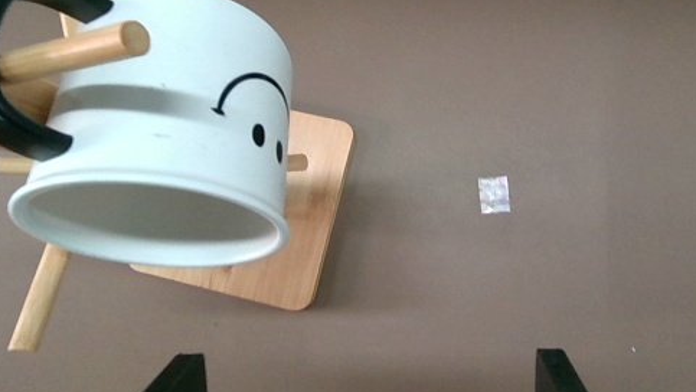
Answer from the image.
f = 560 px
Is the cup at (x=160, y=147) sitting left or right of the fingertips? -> left
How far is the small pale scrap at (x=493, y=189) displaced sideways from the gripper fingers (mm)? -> 79 millimetres to the right
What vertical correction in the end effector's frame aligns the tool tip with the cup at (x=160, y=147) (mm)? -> 63 millimetres up
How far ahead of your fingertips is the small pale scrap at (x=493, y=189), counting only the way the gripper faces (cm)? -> 30.0 centimetres
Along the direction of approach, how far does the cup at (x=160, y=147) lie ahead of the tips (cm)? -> 1.9 centimetres
